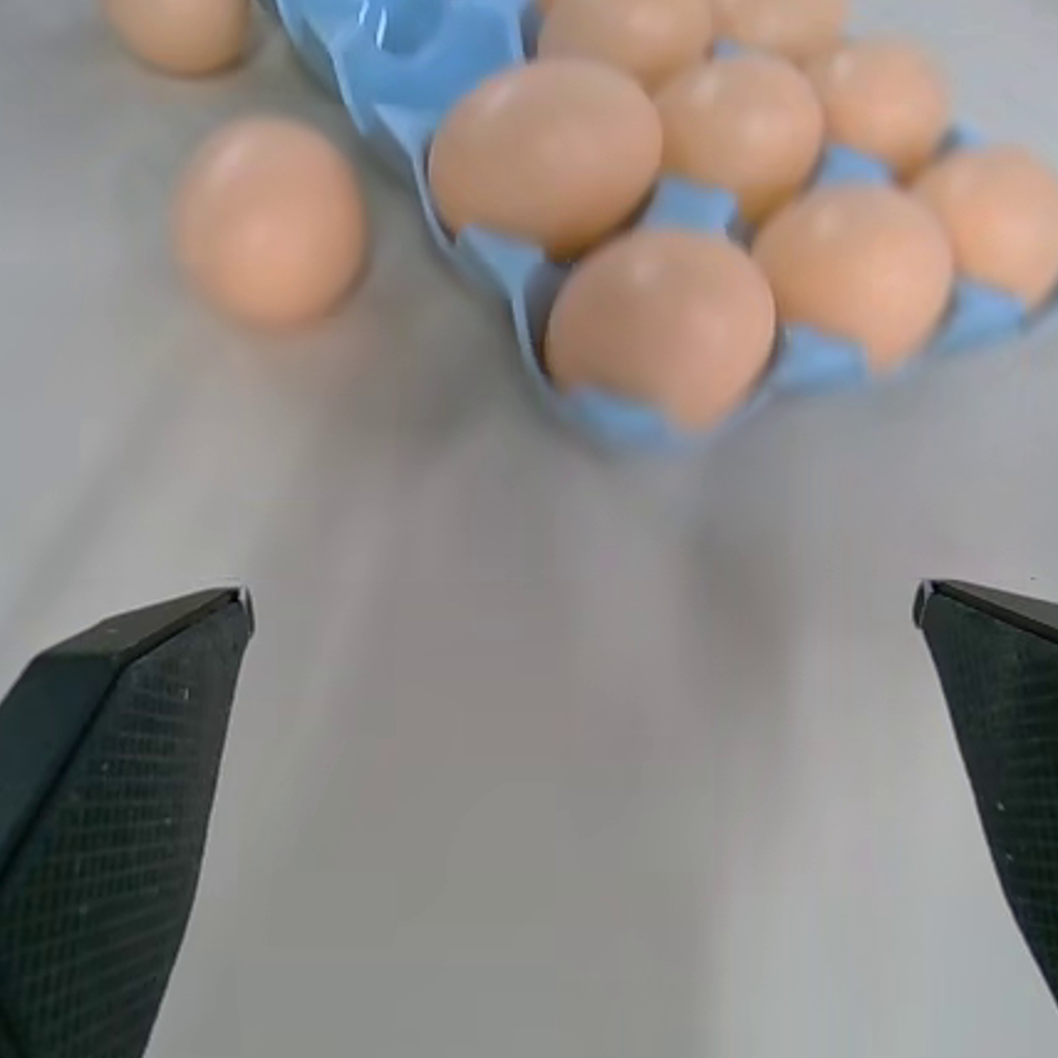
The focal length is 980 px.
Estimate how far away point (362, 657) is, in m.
0.167
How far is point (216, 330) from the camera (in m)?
0.219
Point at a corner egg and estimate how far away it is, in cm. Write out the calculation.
Location: (856, 256)
Edges: (773, 218), (946, 310)
Apparent span = √((946 − 773)² + (310 − 218)²) = 196 px
Actual span ≈ 4.0 cm
Distance = focal length × actual span ÷ apparent span = 980 × 4.0 ÷ 196 = 20.0 cm
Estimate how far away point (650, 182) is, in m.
0.209
